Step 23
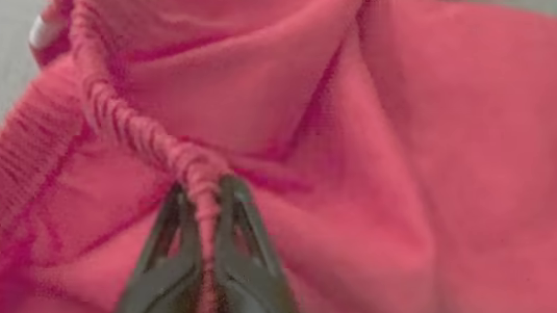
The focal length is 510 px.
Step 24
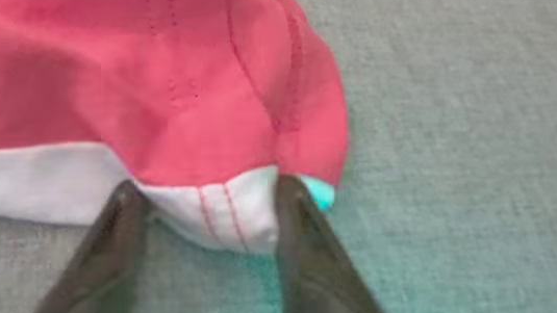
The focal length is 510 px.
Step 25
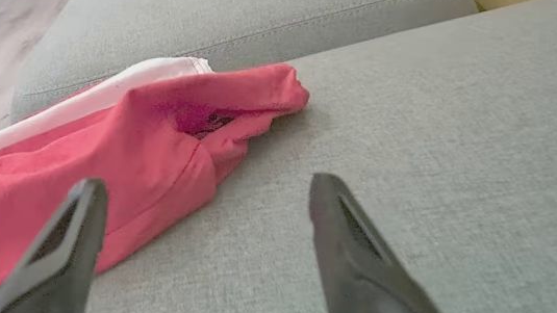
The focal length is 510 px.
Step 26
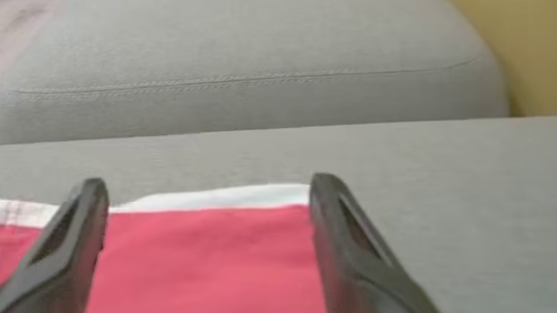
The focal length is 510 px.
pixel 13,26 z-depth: 1717 mm
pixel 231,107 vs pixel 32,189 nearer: pixel 32,189
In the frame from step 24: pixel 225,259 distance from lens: 102 mm
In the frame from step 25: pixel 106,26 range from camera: 610 mm
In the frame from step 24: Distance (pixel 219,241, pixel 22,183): 41 mm
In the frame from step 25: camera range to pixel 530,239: 197 mm
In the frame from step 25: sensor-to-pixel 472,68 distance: 307 mm
